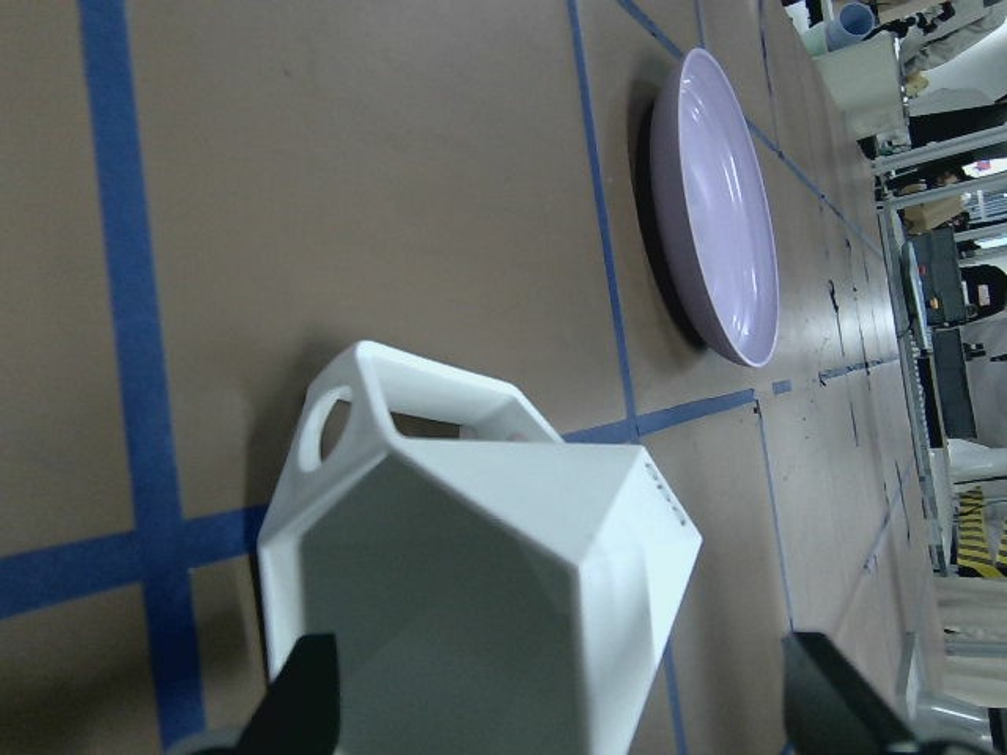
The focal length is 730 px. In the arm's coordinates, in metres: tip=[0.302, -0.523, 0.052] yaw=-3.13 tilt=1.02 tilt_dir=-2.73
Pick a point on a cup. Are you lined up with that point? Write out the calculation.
Cup: pixel (472, 582)
Going straight down, the gripper lands at: (564, 641)
Error right in the image ≈ -0.037 m
Error up in the image ≈ 0.014 m
Image right, in the arm's axes = (cos(yaw), sin(yaw)) = (cos(-3.13), sin(-3.13)) = (-1.000, -0.012)
Image up, in the arm's axes = (-sin(yaw), cos(yaw)) = (0.012, -1.000)
Move = error right * image right + error up * image up = -0.037 * (-1.000, -0.012) + 0.014 * (0.012, -1.000) = (0.037, -0.014) m
New position = tip + move = (0.302, -0.523) + (0.037, -0.014) = (0.339, -0.537) m
Distance to move = sqrt(0.037^2 + (-0.014)^2) = 0.040 m
Lined up (within 0.02 m)? 0.040 >= 0.02, so no
